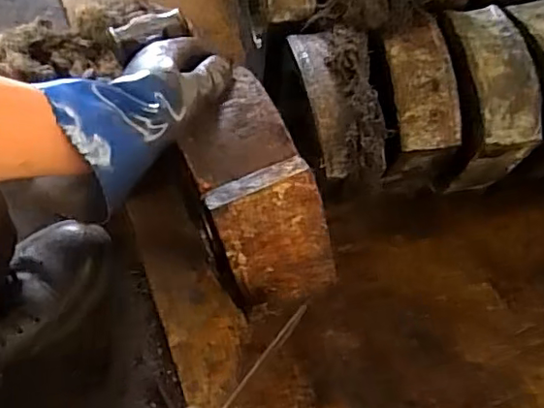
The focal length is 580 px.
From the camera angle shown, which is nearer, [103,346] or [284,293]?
[284,293]

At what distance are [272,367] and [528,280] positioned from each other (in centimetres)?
30.7

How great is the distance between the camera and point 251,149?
0.473 metres

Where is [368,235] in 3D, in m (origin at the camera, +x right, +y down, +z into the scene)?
(0.112, 0.037, 0.674)

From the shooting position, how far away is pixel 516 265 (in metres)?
0.666

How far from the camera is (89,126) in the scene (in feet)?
1.326

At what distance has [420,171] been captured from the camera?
1.924 ft

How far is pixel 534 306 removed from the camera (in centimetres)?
64.9

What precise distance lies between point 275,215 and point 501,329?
340 millimetres

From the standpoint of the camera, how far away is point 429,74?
0.537 meters

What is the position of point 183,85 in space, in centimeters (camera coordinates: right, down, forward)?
(-7.1, -9.5, 46.7)

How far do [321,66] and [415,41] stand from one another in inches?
3.71

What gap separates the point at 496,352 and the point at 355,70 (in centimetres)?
34.9

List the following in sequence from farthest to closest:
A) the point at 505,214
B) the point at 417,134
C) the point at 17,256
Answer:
the point at 505,214, the point at 17,256, the point at 417,134

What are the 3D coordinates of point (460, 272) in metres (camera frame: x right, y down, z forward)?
(0.217, 0.079, 0.666)

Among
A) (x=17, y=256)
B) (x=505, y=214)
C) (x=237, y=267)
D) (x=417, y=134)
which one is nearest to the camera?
(x=237, y=267)

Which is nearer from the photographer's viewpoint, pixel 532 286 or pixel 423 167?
pixel 423 167

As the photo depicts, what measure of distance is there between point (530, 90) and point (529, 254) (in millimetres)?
215

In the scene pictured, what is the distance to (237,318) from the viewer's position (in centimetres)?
63.9

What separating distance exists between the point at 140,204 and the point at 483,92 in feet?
1.330

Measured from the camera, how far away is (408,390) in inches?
24.35

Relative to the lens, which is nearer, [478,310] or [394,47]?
[394,47]

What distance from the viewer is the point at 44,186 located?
66.7cm
